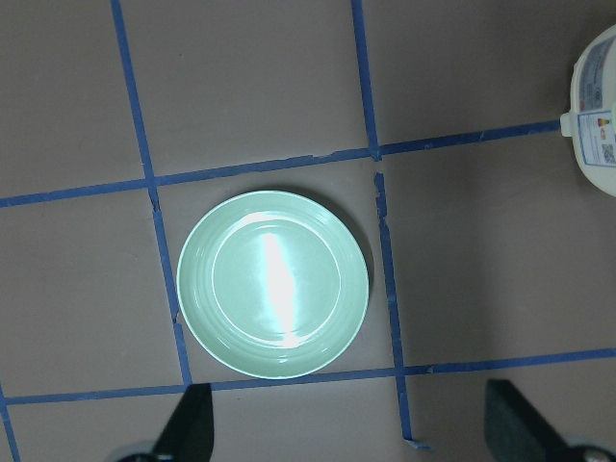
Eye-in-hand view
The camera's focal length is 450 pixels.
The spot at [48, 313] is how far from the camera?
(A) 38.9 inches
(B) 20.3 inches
B
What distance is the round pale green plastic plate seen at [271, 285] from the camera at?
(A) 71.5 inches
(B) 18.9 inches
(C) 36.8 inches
B
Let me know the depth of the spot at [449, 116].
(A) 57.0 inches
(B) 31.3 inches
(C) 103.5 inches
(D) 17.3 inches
D
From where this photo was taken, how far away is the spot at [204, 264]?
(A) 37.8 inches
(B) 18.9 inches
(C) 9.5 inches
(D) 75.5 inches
B
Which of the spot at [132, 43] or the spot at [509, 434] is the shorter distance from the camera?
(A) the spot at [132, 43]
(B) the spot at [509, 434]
B
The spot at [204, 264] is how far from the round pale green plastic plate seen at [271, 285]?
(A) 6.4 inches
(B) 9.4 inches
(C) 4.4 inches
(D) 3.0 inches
D
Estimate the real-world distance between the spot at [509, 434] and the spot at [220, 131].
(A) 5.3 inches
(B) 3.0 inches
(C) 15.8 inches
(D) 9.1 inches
C
